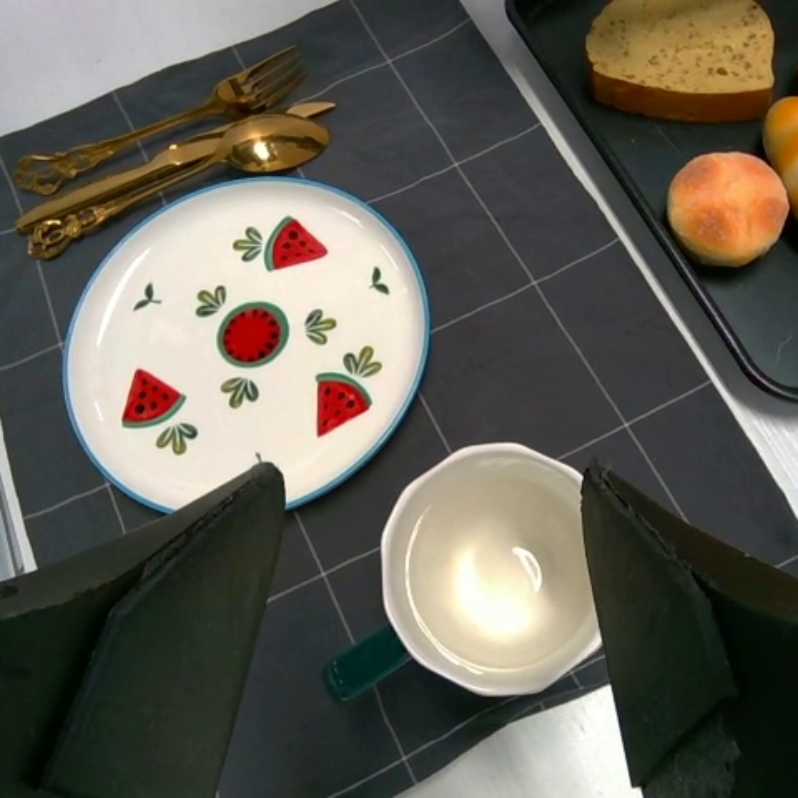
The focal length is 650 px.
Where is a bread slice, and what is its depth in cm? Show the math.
Location: (667, 59)
Endpoints: (587, 60), (770, 60)
Span in the image = 770 - 587 = 183 px
Actual span ≈ 10.9 cm
Distance = focal length · actual span / span in the image = 650 · 10.9 / 183 = 38.7 cm
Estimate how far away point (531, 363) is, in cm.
35.9
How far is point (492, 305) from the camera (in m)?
0.372
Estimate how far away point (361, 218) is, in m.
0.382
